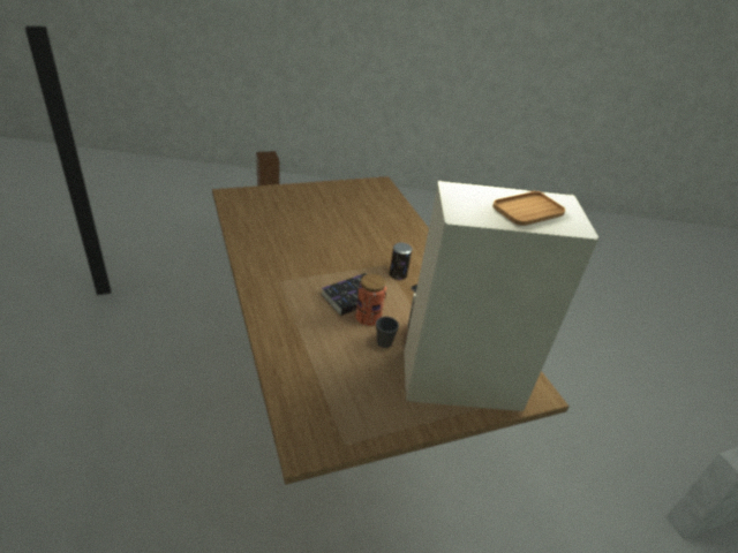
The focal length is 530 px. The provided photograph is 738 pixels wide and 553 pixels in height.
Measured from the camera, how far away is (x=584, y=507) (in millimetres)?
2282

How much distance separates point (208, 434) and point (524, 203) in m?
1.812

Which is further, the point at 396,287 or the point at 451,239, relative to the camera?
the point at 396,287

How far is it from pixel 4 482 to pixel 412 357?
5.961 ft

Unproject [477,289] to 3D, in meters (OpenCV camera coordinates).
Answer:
(0.248, 0.030, 1.211)

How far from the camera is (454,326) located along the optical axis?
50.43 inches

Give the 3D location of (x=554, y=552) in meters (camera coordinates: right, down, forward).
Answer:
(0.736, 1.098, 2.112)

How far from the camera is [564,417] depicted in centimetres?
266.5

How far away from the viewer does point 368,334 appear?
1.644 m

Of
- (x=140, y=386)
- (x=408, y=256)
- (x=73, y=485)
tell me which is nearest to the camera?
(x=408, y=256)

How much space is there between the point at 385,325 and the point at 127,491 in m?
1.347

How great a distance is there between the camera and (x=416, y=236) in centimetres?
212.3

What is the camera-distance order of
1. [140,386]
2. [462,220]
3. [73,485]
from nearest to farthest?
[462,220], [73,485], [140,386]

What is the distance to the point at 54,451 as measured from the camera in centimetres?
224.0

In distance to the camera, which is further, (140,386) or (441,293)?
(140,386)

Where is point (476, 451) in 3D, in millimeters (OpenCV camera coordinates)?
(498, 807, 2454)

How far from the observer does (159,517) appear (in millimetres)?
2062

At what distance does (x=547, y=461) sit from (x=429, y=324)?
1539mm

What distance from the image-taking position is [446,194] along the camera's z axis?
3.978 ft

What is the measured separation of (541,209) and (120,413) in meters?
2.101

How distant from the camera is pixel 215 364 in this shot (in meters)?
2.707

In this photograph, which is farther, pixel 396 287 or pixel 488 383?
pixel 396 287

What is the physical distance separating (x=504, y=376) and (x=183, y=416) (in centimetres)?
164.8
